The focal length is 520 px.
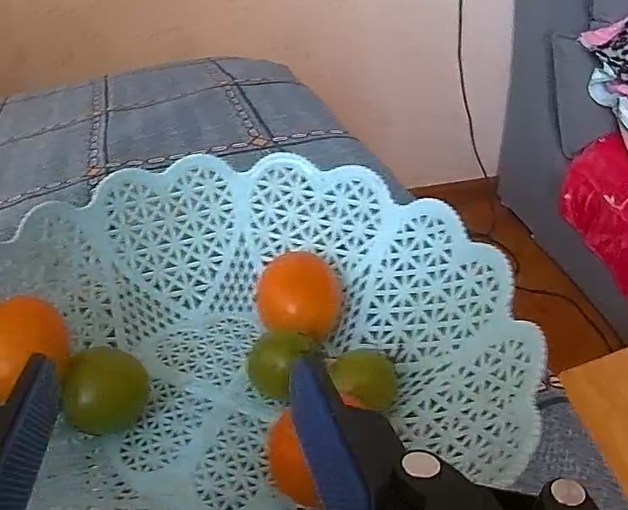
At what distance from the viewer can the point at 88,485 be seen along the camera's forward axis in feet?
0.527

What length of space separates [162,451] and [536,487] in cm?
14.6

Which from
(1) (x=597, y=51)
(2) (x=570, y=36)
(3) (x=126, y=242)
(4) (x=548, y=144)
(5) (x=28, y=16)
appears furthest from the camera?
(4) (x=548, y=144)

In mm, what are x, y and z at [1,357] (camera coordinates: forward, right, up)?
(151, -104, -36)

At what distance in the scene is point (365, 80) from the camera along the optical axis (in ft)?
4.405

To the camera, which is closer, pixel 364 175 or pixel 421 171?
pixel 364 175

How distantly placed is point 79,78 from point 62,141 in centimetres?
83.9

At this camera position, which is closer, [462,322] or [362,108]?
[462,322]

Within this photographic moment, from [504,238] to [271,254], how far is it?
142.3 cm

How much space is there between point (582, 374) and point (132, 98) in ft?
2.516

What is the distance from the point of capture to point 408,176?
1.575 meters

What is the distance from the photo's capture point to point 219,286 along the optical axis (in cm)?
25.0

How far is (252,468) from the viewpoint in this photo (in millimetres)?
179

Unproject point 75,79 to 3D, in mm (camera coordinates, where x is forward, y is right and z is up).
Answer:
(1098, -553, 426)

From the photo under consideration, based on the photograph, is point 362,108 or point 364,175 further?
point 362,108

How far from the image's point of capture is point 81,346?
0.204 meters

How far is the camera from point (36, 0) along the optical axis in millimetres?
959

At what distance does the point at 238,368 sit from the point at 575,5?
4.894ft

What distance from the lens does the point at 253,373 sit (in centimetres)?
19.5

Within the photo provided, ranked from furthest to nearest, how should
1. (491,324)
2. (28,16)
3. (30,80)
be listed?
(30,80) → (28,16) → (491,324)

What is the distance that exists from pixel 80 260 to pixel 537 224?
1.508 meters

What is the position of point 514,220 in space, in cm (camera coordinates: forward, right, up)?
(161.8, 66.6, 10.3)

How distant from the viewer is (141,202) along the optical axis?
0.795 ft
